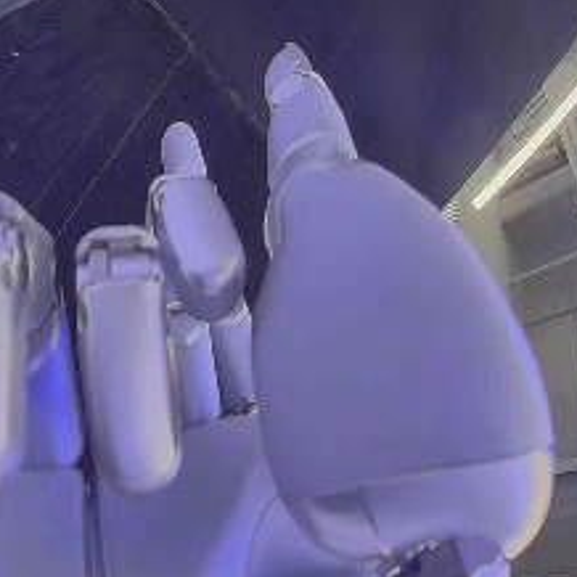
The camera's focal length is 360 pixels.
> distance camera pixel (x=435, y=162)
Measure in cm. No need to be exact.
Around 123 centimetres.
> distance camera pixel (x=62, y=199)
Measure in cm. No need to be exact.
Around 65 centimetres.
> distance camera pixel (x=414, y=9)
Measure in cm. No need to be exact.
Around 90 centimetres.
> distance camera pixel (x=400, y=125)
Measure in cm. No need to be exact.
Around 113 centimetres.
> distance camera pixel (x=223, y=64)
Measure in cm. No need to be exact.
Around 88 centimetres.
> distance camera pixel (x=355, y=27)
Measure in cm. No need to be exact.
Around 92 centimetres.
